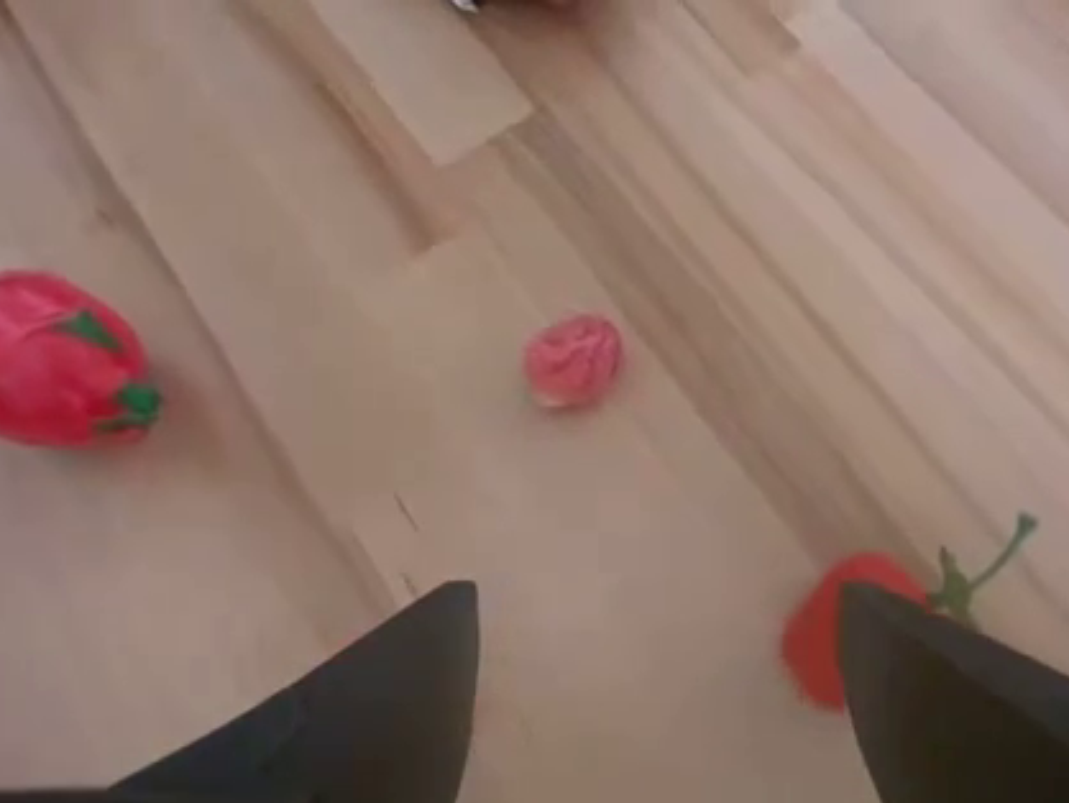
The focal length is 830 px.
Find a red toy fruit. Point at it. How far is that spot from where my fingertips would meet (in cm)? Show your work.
Where the fingertips would meet: pixel (673, 603), depth ≈ 10.9 cm
Red toy fruit: pixel (21, 349), depth ≈ 21.7 cm
Ahead = object depth - fingertip depth = 21.7 - 10.9 = 10.8 cm
Right of the fingertips ≈ -16.2 cm
Down from the fingertips ≈ -4.8 cm
Total distance = √(ahead² + right² + down²) = √(10.8² + (-16.2)² + (-4.8)²) = 20.1 cm
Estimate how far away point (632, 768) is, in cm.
22.7
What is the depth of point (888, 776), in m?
0.09
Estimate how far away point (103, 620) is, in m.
0.24
